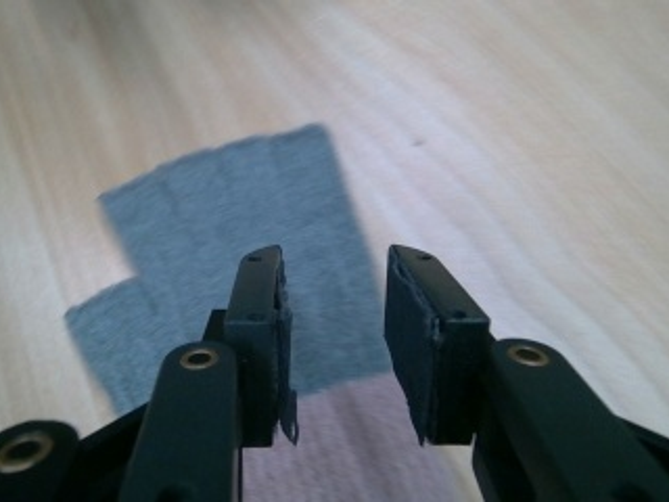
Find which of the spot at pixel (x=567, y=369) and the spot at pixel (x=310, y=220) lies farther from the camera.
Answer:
Farther: the spot at pixel (x=310, y=220)
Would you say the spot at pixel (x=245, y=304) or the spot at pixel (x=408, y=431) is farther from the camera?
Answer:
I'd go with the spot at pixel (x=408, y=431).
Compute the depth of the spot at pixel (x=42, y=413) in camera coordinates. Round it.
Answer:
Looks like 15 centimeters.
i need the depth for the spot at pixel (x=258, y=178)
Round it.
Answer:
About 18 centimeters from the camera.
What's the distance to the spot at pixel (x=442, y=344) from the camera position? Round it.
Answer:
It's about 7 centimeters away.
